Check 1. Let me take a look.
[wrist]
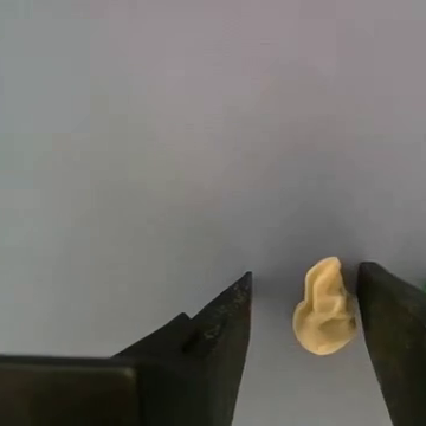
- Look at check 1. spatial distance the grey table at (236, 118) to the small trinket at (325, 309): 55 mm
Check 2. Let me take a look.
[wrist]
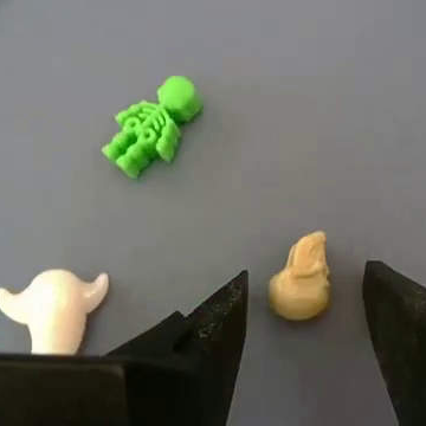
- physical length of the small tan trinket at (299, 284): 22 mm
